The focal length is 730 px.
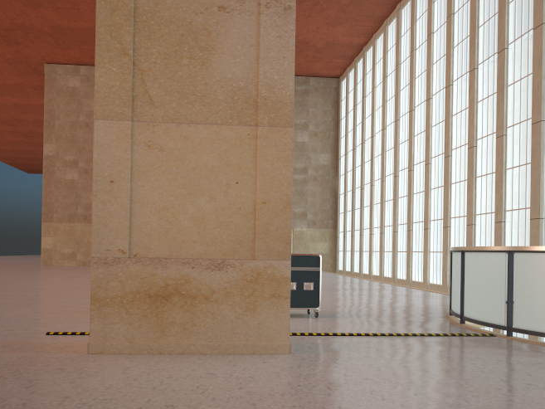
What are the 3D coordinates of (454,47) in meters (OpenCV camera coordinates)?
(8.96, -7.67, 36.19)

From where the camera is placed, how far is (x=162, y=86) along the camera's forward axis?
37.3 ft

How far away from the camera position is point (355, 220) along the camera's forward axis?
58641 mm

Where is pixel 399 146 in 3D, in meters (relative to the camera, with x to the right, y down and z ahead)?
(7.94, -3.62, 45.90)

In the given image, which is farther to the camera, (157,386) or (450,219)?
(450,219)

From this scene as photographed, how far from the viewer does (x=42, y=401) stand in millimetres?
7569

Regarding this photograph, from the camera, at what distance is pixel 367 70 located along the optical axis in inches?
2197

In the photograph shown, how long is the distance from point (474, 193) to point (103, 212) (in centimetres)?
2436

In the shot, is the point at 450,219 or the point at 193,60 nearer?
the point at 193,60

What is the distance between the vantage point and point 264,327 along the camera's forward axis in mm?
11270

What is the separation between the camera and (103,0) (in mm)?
11346

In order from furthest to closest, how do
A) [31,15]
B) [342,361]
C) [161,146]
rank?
[31,15] → [161,146] → [342,361]

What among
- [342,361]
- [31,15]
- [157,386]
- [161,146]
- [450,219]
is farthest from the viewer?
[31,15]

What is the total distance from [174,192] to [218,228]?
87 cm

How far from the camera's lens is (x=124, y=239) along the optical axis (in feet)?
36.6

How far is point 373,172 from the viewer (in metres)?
52.4

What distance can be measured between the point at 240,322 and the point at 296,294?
6.37 meters

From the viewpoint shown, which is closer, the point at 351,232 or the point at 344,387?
the point at 344,387

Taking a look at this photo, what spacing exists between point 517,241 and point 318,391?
71.5ft

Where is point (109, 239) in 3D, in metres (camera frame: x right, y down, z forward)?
(-2.46, 0.53, 11.13)

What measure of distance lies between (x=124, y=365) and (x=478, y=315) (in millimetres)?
8268

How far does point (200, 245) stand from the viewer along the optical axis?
1129cm

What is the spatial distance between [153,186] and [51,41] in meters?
50.3
